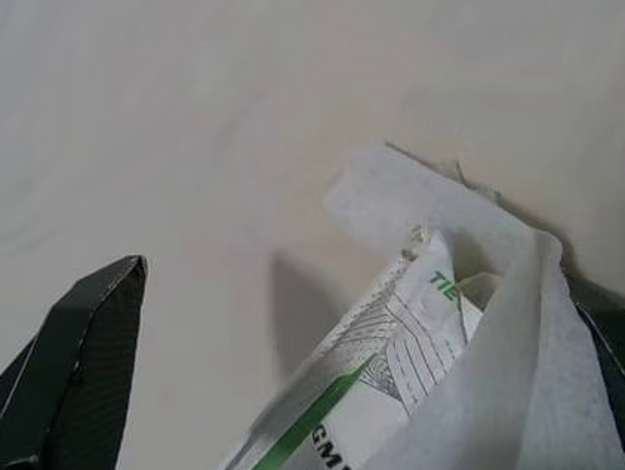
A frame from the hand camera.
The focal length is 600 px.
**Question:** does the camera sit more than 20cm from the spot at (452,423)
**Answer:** No

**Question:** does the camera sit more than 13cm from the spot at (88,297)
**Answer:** No

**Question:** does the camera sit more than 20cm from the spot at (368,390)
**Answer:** No

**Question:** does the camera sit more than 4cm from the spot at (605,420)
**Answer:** Yes

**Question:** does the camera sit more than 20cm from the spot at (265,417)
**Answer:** No

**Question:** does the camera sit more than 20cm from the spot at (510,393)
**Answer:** No

